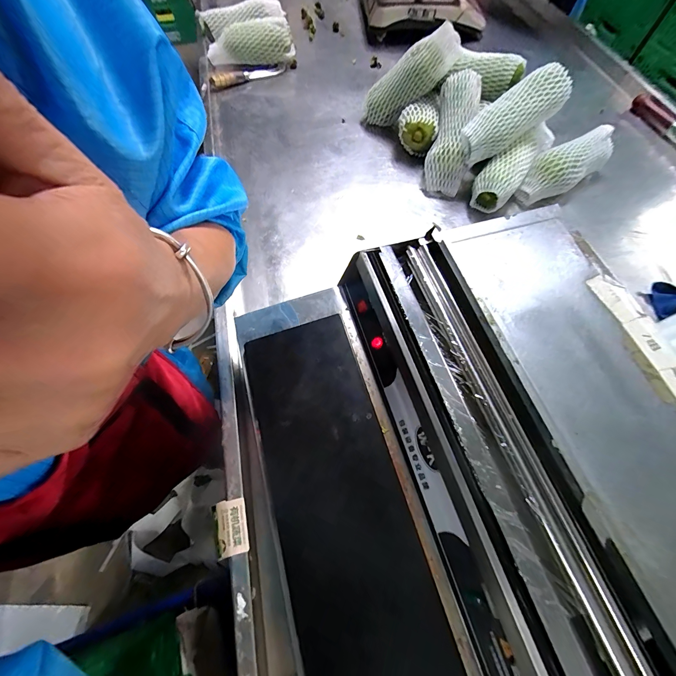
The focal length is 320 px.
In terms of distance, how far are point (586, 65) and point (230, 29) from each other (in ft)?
3.124

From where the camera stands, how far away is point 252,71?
0.834m

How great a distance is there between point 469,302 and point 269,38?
91.6cm

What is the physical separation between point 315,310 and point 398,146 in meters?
0.541

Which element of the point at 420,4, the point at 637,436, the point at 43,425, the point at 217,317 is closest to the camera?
the point at 43,425

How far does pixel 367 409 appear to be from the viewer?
0.342 meters

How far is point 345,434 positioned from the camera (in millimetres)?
333

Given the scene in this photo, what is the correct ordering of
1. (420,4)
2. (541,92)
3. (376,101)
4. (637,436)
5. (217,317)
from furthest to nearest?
(420,4), (376,101), (541,92), (217,317), (637,436)

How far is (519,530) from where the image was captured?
0.818 ft

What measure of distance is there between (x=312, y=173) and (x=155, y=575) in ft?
4.114

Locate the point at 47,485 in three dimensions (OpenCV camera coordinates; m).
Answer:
(-0.156, 0.079, 0.170)

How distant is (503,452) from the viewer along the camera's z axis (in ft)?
0.932

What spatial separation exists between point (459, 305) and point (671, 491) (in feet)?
0.748

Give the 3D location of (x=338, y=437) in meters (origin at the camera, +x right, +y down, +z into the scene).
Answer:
(0.000, 0.105, 0.332)

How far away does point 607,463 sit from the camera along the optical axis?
269mm

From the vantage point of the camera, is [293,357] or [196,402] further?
[196,402]

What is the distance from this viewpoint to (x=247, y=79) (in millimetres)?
843

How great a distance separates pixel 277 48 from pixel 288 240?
59.3 cm

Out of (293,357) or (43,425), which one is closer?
(43,425)

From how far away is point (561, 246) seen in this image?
380mm

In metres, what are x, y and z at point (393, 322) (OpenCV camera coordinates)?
(0.057, -0.015, 0.325)

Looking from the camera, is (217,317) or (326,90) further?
(326,90)

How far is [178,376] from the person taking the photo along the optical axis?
0.574 meters
